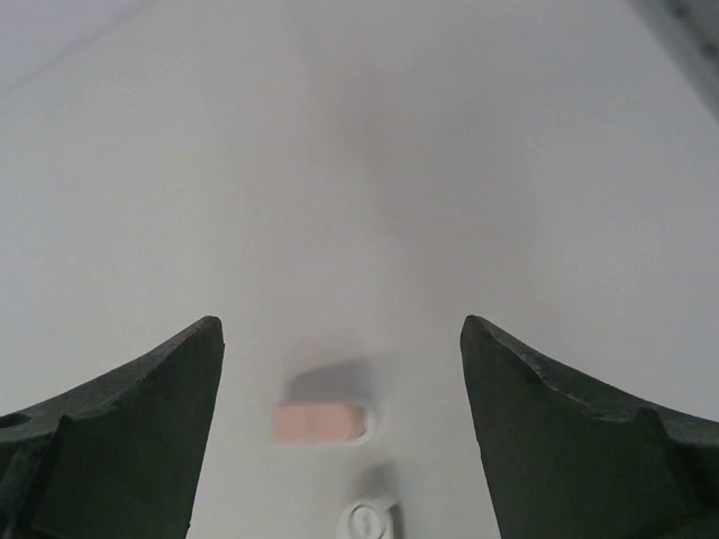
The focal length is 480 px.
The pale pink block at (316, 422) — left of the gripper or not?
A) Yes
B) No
A
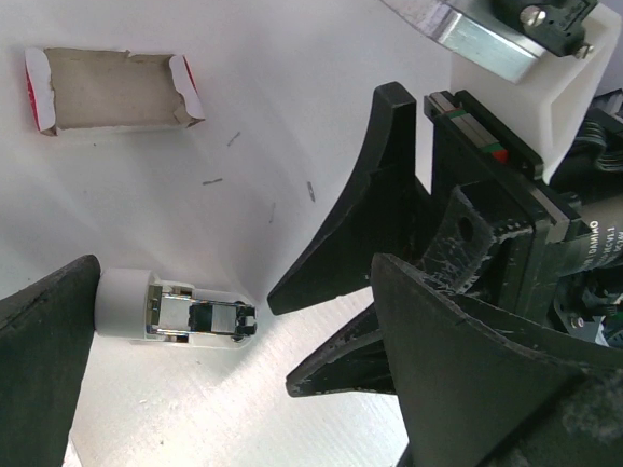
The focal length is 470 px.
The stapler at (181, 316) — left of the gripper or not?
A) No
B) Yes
B
